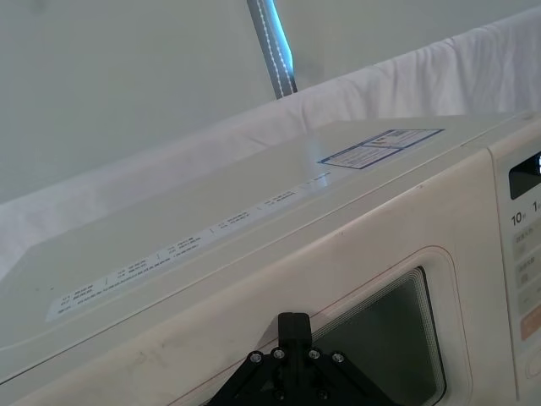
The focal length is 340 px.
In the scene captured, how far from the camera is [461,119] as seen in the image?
11.72 inches

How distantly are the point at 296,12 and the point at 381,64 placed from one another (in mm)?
286

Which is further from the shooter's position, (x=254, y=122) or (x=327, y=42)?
(x=327, y=42)

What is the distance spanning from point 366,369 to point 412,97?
559 millimetres

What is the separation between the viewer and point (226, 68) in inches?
28.87

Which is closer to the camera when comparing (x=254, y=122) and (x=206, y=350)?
(x=206, y=350)

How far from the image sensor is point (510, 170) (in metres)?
0.23

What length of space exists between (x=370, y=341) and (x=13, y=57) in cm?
73.8

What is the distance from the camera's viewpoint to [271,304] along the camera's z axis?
169 mm

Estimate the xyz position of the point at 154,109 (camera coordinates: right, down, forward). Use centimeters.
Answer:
(-24.7, -19.7, 69.7)

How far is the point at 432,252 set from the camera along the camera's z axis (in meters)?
0.21

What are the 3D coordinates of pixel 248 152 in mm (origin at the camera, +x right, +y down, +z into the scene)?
(-38, -81, 529)

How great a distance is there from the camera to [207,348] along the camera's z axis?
0.516ft

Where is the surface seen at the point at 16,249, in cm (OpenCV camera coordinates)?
(-33.5, 6.0, 43.3)

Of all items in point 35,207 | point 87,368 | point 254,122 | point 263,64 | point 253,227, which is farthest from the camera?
point 263,64

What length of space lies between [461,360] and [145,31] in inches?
28.91

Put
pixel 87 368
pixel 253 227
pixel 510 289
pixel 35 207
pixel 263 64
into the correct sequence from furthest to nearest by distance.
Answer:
pixel 263 64
pixel 35 207
pixel 510 289
pixel 253 227
pixel 87 368

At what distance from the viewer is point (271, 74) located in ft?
2.52

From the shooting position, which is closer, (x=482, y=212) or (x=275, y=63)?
(x=482, y=212)

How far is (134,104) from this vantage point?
2.240ft

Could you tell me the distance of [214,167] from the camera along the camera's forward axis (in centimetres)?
51.2

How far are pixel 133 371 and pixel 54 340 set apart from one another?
5.7 centimetres

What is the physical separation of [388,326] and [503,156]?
13.9cm
